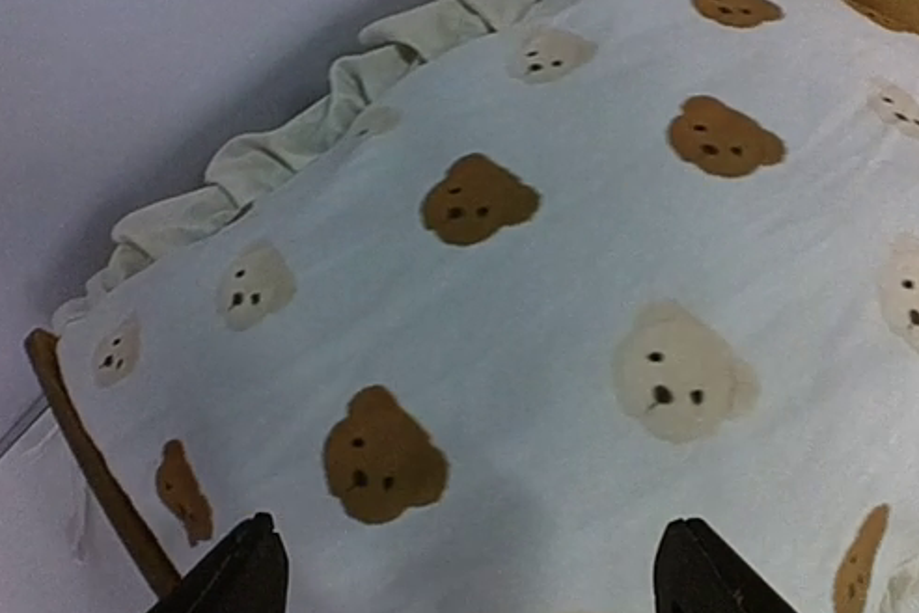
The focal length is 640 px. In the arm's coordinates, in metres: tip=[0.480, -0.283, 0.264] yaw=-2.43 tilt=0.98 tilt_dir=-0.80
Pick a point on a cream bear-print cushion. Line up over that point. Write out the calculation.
Cream bear-print cushion: pixel (644, 280)
Where the gripper would land: (494, 563)
Offset right in the image: about 0.042 m
Offset up in the image: about 0.072 m
Image right, in the arm's axes = (cos(yaw), sin(yaw)) = (cos(-2.43), sin(-2.43)) = (-0.757, -0.653)
Image up, in the arm's axes = (-sin(yaw), cos(yaw)) = (0.653, -0.757)
Move = offset right * image right + offset up * image up = 0.042 * (-0.757, -0.653) + 0.072 * (0.653, -0.757) = (0.015, -0.082) m
New position = tip + move = (0.480, -0.283) + (0.015, -0.082) = (0.495, -0.365) m
Distance to move = sqrt(0.015^2 + (-0.082)^2) = 0.083 m
Lined up before moving (within 0.02 m)? 0.083 >= 0.02, so no
